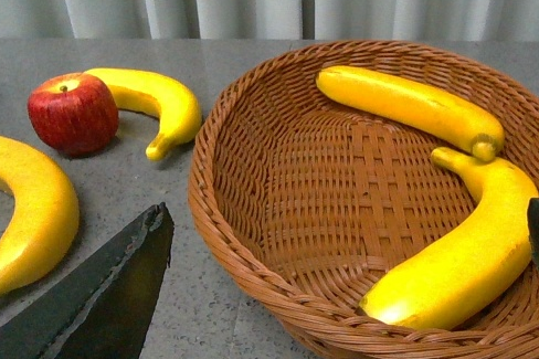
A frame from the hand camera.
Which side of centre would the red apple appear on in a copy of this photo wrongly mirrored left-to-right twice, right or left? Left
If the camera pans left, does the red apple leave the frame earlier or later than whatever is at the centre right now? Later
